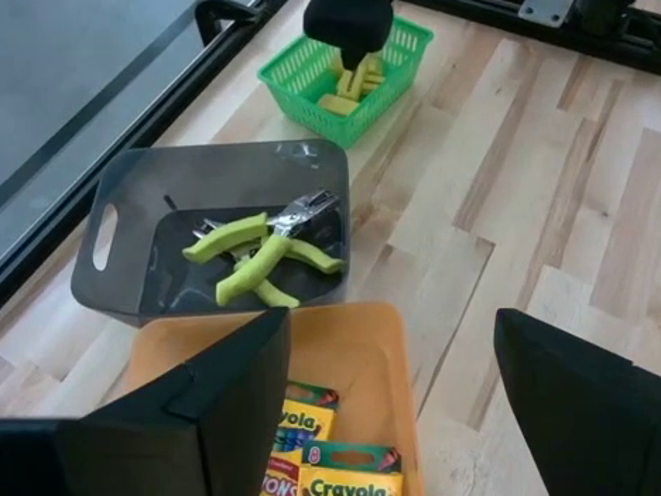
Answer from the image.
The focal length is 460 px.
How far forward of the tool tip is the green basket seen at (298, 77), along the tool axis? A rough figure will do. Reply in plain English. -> Moving straight along its axis, the tool tip reaches the level of the green basket after 400 mm.
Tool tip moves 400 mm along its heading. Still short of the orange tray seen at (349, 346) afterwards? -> No.
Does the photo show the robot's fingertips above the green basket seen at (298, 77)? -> No.
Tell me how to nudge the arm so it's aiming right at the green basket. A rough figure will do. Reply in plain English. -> For a straight-on approach to the green basket, shift the end effector 65 mm to the left and 60 mm up.
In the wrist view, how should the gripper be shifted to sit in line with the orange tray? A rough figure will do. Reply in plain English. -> Before approaching the orange tray, the arm must first move 12 mm to the left and 139 mm down.
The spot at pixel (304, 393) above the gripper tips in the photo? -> No.
